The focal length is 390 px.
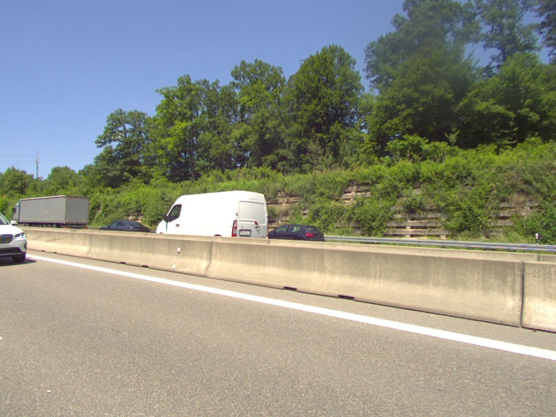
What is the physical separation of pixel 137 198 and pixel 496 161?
136 feet

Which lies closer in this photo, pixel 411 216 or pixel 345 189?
pixel 411 216

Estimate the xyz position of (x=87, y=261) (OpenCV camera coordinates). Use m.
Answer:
(-6.11, 1.65, 12.01)

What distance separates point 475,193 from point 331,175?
37.9 ft

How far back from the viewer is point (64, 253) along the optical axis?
43.6 ft

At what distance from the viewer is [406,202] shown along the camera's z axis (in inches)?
1165

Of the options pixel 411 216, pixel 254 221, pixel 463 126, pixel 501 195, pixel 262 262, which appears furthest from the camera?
pixel 463 126

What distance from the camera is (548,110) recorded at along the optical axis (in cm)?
4083

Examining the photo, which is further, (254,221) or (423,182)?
(423,182)

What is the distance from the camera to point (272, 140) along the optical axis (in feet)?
189

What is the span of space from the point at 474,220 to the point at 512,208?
2257 mm

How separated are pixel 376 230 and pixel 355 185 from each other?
4.62 metres

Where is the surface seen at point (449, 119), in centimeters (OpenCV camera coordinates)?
(1825, -927, 4276)

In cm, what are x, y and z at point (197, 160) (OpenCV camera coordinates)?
(-1466, -848, 6953)

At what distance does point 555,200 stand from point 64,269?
2634 cm

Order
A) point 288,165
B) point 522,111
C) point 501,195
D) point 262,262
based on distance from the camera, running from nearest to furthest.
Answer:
point 262,262
point 501,195
point 522,111
point 288,165

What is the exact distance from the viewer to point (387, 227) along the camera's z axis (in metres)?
30.4

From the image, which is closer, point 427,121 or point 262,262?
point 262,262

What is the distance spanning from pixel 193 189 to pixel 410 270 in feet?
134

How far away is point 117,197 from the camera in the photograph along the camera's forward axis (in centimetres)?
5690

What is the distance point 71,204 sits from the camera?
38056 millimetres

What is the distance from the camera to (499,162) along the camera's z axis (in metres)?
26.9

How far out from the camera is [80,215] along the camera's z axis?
3832 centimetres
